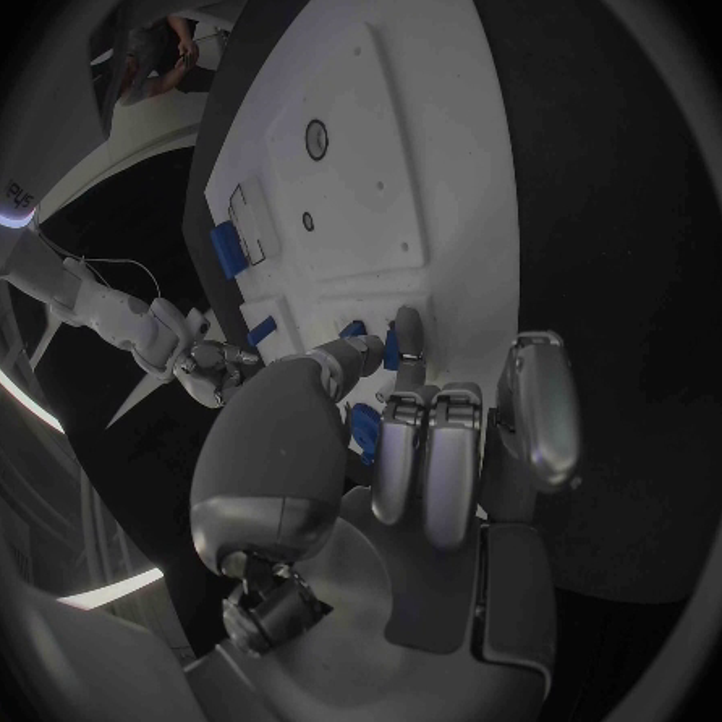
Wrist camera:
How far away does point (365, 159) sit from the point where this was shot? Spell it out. ten centimetres
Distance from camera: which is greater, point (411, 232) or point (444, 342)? point (444, 342)
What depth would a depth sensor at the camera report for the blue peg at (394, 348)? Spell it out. fourteen centimetres
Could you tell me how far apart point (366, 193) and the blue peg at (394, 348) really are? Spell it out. eight centimetres
